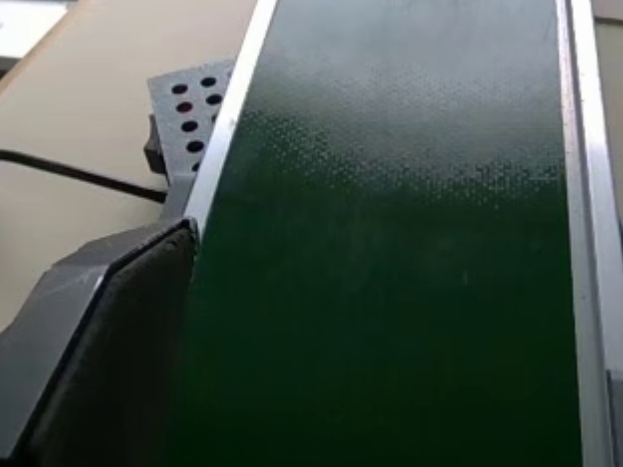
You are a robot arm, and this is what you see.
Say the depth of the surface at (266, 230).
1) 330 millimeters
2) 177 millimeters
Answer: 2)
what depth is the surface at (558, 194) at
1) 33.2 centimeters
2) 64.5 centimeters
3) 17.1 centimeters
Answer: 3)
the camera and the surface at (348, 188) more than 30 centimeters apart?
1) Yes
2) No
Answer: 2)
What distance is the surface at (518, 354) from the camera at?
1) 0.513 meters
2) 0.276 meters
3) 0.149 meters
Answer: 3)
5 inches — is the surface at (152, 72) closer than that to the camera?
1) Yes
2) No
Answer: 2)
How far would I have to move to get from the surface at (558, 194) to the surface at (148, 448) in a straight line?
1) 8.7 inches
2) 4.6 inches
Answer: 2)
